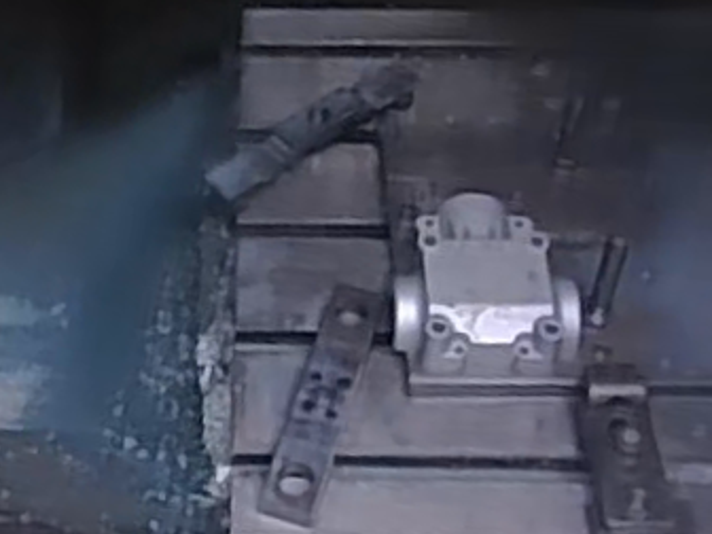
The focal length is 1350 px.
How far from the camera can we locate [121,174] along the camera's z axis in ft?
4.391

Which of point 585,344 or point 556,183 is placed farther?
point 556,183

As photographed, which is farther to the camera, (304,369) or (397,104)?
(397,104)

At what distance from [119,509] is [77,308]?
0.258 metres

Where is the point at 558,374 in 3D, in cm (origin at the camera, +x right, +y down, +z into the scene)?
(14.9, 7.9, 102.9)

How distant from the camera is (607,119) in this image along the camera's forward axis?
4.043 ft

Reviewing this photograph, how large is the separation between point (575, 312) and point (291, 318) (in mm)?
215

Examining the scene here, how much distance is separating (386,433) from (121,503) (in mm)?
215

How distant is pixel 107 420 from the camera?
1.151 meters

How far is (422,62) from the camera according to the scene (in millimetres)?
1260

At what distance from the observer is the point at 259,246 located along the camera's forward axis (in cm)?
112.9

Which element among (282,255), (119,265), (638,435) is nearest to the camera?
(638,435)

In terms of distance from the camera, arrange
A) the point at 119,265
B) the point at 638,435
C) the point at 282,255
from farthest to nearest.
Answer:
the point at 119,265 > the point at 282,255 > the point at 638,435

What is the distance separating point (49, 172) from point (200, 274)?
10.92 inches

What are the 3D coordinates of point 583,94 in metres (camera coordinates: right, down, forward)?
(0.208, -0.160, 1.265)

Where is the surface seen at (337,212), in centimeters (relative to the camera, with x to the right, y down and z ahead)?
(-1.6, -4.6, 115.6)

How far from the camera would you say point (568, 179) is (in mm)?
1149

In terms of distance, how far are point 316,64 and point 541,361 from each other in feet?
1.246

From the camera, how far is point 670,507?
968 mm

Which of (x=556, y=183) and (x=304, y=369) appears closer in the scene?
(x=304, y=369)

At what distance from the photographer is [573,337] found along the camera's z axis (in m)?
1.021

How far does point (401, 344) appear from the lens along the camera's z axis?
1.018 metres

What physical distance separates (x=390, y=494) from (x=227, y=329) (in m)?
0.194
